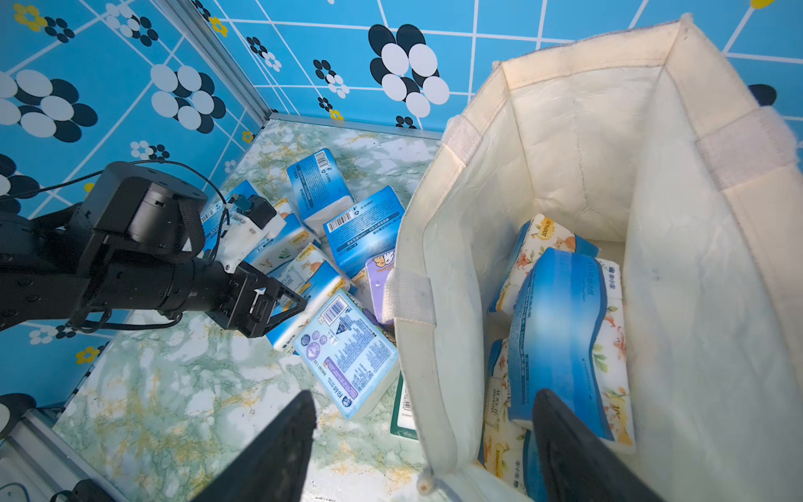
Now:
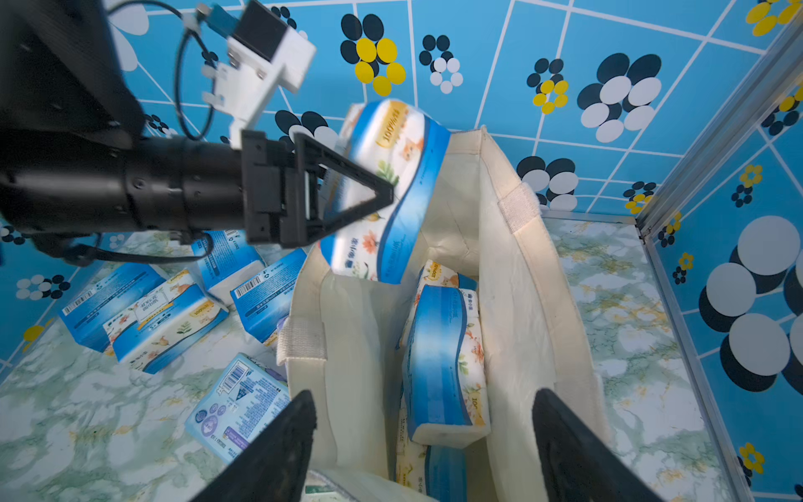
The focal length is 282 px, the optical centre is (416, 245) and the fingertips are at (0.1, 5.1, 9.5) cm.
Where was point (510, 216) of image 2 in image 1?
[720, 163]
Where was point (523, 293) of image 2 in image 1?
[728, 284]
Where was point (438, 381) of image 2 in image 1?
[567, 374]
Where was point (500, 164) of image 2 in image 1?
[714, 77]
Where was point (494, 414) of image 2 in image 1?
[643, 432]
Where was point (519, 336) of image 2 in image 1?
[706, 343]
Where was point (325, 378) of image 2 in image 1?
[435, 347]
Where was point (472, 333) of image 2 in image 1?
[614, 320]
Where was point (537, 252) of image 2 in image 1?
[775, 224]
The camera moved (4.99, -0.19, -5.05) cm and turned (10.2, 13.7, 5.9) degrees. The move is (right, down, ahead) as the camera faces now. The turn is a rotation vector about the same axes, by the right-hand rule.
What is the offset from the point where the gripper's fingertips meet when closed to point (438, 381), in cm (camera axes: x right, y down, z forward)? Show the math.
In image 1: (567, 374)
Lens distortion: small
With the camera's turn undone = (567, 374) rotated by (-10.2, -13.7, -5.9) degrees = (513, 410)
Shift in x = 513 - 438 = 75 px
Pixels from centre = 513 - 416 = 97 px
Depth = (focal length × move right - pixels from centre × move ahead) / shift = (282 × 4.99 - 97 × (-5.05)) / 75 = (1407.18 - (-489.85)) / 75 = 1897.03 / 75 = 25.3 cm
Right of the camera ≈ 1.9 cm
Down from the camera ≈ 11.4 cm
Offset = (right, down, depth) - fingertips = (1.9, 11.4, 25.3) - (0.1, 5.1, 9.5) = (1.8, 6.3, 15.8) cm
Is that point where the fingertips would close? no
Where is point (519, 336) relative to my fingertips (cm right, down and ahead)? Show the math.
In image 1: (706, 343)
Lens distortion: small
With the camera's turn undone = (706, 343) rotated by (-10.2, -13.7, -5.9) degrees = (615, 354)
Shift in x = 615 - 519 = 96 px
Pixels from centre = 615 - 416 = 199 px
Depth = (focal length × move right - pixels from centre × move ahead) / shift = (282 × 4.99 - 199 × (-5.05)) / 96 = (1407.18 - (-1004.95)) / 96 = 2412.13 / 96 = 25.1 cm
Right of the camera ≈ 9.1 cm
Down from the camera ≈ 7.6 cm
Offset = (right, down, depth) - fingertips = (9.1, 7.6, 25.1) - (0.1, 5.1, 9.5) = (9.0, 2.5, 15.6) cm
Is that point where the fingertips would close? no
